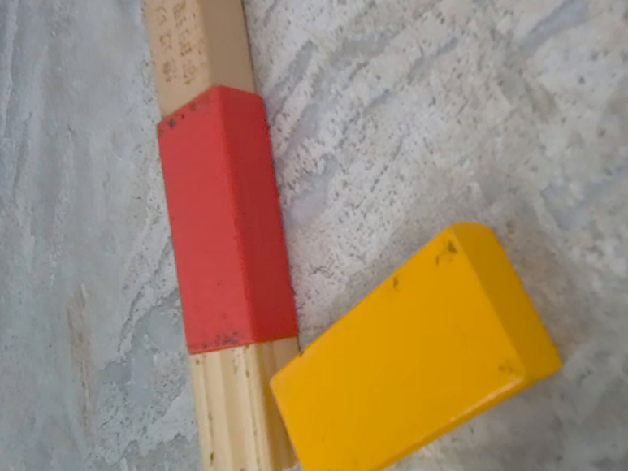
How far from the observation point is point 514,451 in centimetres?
9.9

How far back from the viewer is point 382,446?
4.04 inches

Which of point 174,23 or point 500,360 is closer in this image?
point 500,360

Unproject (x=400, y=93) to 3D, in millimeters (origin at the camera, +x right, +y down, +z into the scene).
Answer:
(20, -29, 120)

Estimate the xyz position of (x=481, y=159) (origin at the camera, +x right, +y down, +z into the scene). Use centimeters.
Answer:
(3.3, -1.4, 10.5)

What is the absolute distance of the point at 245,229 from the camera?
0.140 m

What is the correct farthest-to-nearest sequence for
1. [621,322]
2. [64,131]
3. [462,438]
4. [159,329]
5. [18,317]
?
[18,317] > [64,131] > [159,329] > [462,438] > [621,322]

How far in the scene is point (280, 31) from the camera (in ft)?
0.485

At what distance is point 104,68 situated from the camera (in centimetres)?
21.8

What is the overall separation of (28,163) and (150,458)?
14.0 centimetres

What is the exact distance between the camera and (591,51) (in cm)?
8.9

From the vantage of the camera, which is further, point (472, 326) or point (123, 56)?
point (123, 56)

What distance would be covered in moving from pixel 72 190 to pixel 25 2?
87 mm

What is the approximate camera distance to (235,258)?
138mm

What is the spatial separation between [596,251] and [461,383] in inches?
1.25

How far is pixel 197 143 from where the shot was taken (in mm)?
148

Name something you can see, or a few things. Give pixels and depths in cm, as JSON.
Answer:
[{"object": "yellow block", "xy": [409, 364], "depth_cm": 9.8}]

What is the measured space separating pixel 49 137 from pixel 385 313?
0.201 meters
